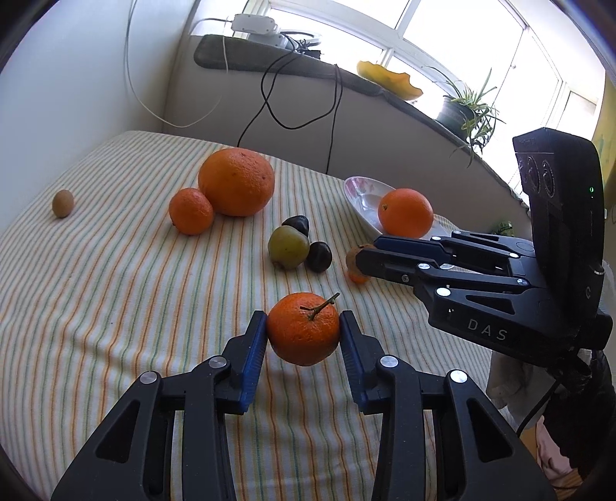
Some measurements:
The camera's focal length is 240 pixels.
The spot at pixel x=372, y=116 appears at a camera distance of 0.458 metres.
The segment joining the spot at pixel x=434, y=88 and the spot at pixel x=308, y=196 has a length of 1.347 metres.
Between the spot at pixel x=165, y=172 and the spot at pixel x=372, y=116, the distance is 0.454 metres.
Measured point to point, the spot at pixel x=317, y=376 and the spot at pixel x=140, y=142 are 0.356 metres apart.
